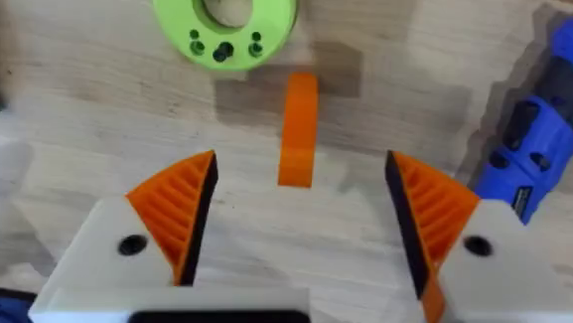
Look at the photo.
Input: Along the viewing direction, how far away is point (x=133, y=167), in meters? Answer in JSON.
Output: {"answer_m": 0.312}
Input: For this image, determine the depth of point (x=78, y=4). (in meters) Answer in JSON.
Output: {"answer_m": 0.246}
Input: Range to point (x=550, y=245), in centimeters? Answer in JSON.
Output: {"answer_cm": 33.1}
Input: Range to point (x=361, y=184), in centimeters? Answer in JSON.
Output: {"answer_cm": 30.7}
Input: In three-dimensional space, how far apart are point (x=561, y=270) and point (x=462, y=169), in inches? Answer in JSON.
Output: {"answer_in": 6.5}
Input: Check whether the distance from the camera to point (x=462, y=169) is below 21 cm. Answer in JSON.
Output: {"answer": false}
